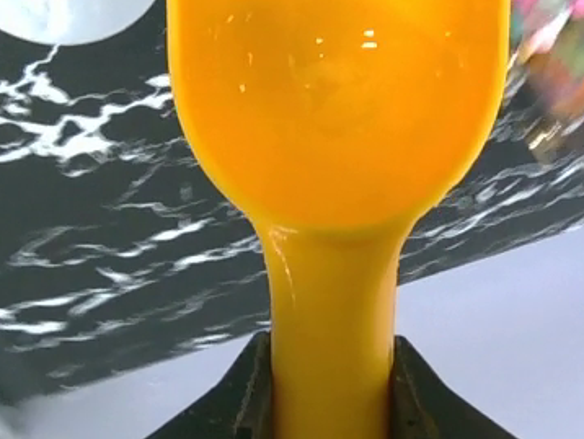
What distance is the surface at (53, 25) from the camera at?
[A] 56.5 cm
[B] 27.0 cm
[B]
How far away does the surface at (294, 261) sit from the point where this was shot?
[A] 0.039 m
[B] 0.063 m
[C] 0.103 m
[C]
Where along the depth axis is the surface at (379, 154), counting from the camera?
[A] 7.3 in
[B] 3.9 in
[B]
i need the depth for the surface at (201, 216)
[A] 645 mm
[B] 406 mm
[B]
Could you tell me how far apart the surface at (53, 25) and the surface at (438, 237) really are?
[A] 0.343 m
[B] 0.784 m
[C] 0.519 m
[A]
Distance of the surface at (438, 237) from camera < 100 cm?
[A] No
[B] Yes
[B]
